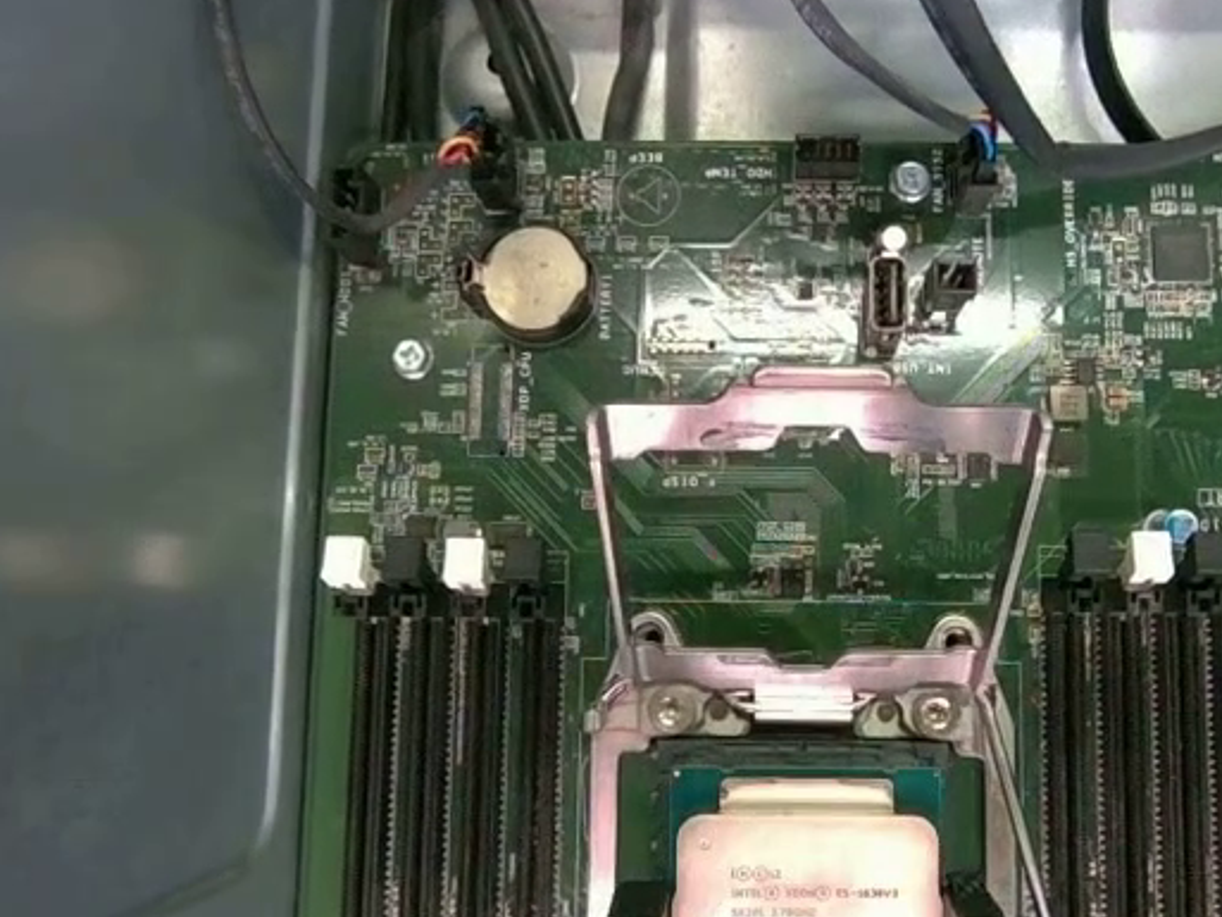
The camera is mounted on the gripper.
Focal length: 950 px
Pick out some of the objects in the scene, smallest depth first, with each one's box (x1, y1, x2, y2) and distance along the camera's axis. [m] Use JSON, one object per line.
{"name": "silver screw", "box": [915, 695, 958, 736], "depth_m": 0.166}
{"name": "silver screw", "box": [391, 338, 434, 381], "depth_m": 0.178}
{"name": "silver screw", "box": [889, 160, 934, 205], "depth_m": 0.180}

